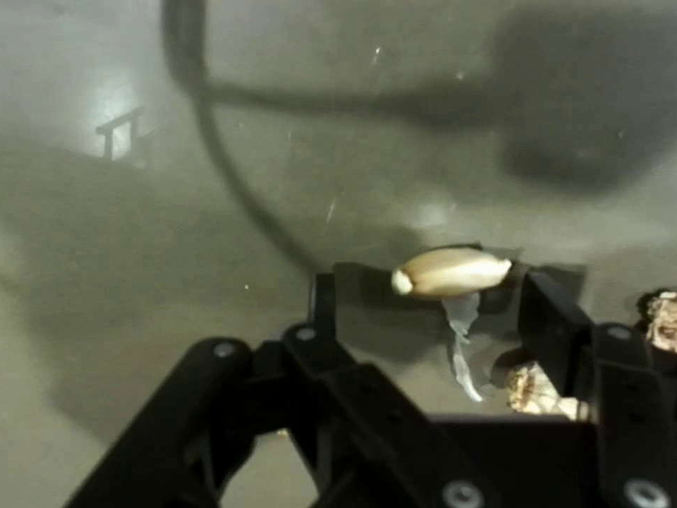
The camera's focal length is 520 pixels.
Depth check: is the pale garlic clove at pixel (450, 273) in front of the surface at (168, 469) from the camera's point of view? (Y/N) N
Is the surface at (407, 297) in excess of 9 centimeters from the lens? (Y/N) Y
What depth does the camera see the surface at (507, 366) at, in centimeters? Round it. 19
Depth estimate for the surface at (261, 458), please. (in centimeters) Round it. 22
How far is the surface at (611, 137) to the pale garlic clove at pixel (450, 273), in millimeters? 60
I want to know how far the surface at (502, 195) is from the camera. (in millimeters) 159
